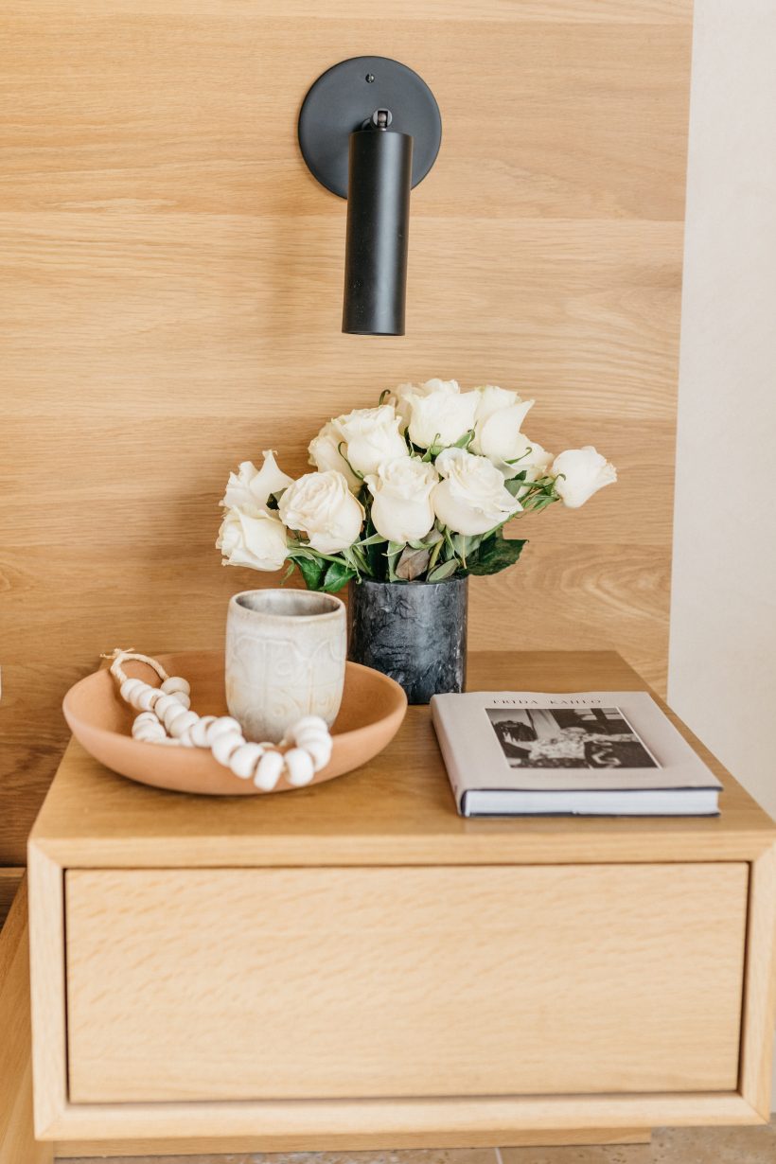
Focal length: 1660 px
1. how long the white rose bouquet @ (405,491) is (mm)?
It comes to about 297 millimetres.
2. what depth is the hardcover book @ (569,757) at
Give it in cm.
Maybe 118.9 centimetres.
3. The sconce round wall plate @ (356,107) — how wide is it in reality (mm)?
I'd estimate 120 millimetres.
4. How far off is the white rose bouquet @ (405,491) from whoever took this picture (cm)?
Approximately 122.9 centimetres.
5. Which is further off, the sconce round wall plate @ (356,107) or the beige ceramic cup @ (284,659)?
The sconce round wall plate is the farther one.
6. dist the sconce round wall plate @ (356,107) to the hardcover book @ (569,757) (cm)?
Approximately 60.2 centimetres.
